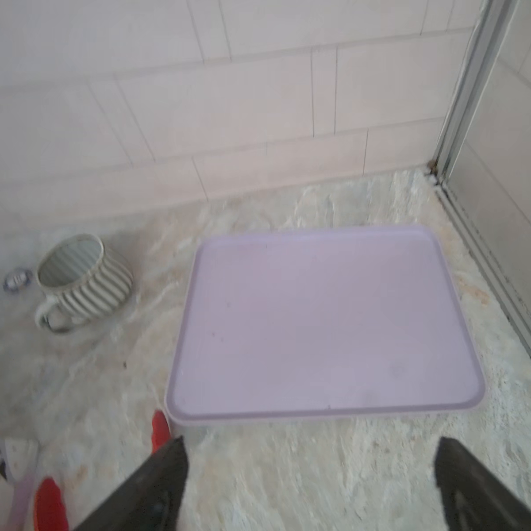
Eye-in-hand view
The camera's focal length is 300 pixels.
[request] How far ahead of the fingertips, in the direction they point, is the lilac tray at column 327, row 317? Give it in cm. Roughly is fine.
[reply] 28 cm forward.
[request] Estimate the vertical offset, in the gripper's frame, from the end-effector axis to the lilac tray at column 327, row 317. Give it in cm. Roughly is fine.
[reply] Shift 13 cm down.
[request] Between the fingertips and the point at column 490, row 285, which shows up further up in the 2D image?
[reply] The point at column 490, row 285 is further up in the 2D image.
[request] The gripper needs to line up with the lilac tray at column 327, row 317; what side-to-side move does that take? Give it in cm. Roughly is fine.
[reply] Around 3 cm right.
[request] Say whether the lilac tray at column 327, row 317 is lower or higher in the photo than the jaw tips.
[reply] In the photo, the lilac tray at column 327, row 317 appears higher than the jaw tips.
